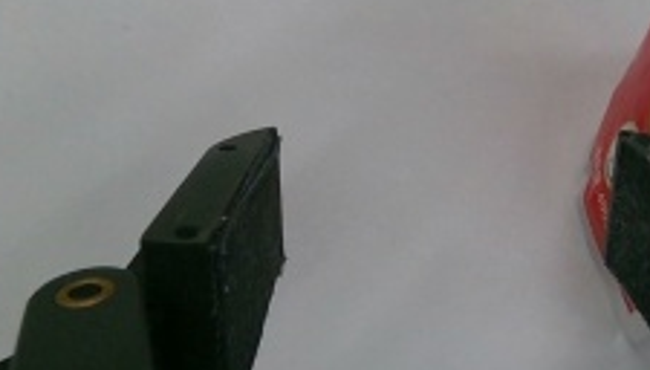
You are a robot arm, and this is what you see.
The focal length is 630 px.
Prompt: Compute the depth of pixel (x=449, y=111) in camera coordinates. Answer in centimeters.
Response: Approximately 22.4 cm.

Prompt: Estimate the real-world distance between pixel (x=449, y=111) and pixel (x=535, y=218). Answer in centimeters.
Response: Approximately 4.9 cm.

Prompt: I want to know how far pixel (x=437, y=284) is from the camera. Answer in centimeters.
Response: Approximately 19.4 cm.

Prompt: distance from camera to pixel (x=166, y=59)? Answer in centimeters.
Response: Approximately 22.4 cm.

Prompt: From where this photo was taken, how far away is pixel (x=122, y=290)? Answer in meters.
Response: Approximately 0.072 m.

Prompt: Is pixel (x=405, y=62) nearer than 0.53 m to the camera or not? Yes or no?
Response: Yes.

